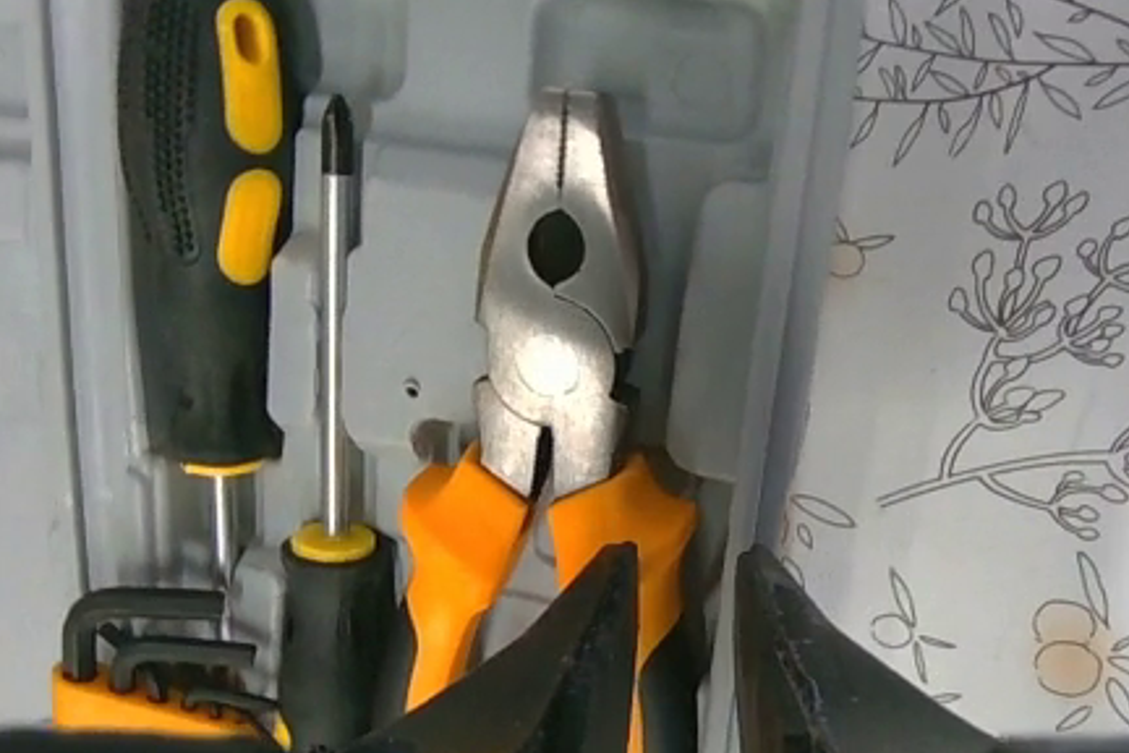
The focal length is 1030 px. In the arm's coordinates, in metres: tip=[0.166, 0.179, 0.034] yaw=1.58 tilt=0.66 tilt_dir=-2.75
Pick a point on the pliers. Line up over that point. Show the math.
Pliers: at (560, 288)
Spot straight below the gripper: (709, 538)
Gap right in the image ≈ -0.021 m
Gap up in the image ≈ 0.040 m
Image right, in the arm's axes = (cos(yaw), sin(yaw)) = (cos(1.58), sin(1.58)) = (-0.009, 1.000)
Image up, in the arm's axes = (-sin(yaw), cos(yaw)) = (-1.000, -0.009)
Move = gap right × image right + gap up × image up = -0.021 × (-0.009, 1.000) + 0.040 × (-1.000, -0.009) = (-0.040, -0.021) m
New position = tip + move = (0.166, 0.179) + (-0.040, -0.021) = (0.126, 0.158) m
Length of the move = √((-0.040)² + (-0.021)²) = 0.045 m
Lined up before the move (within 0.02 m)? 0.045 ≥ 0.02, so no
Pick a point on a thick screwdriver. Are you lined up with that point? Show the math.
Thick screwdriver: at (205, 90)
Spot straight below the gripper: (709, 538)
Gap right in the image ≈ -0.079 m
Gap up in the image ≈ 0.070 m
Image right, in the arm's axes = (cos(yaw), sin(yaw)) = (cos(1.58), sin(1.58)) = (-0.009, 1.000)
Image up, in the arm's axes = (-sin(yaw), cos(yaw)) = (-1.000, -0.009)
Move = gap right × image right + gap up × image up = -0.079 × (-0.009, 1.000) + 0.070 × (-1.000, -0.009) = (-0.069, -0.080) m
New position = tip + move = (0.166, 0.179) + (-0.069, -0.080) = (0.097, 0.099) m
Length of the move = √((-0.069)² + (-0.080)²) = 0.106 m
Lined up (within 0.02 m)? 0.106 ≥ 0.02, so no
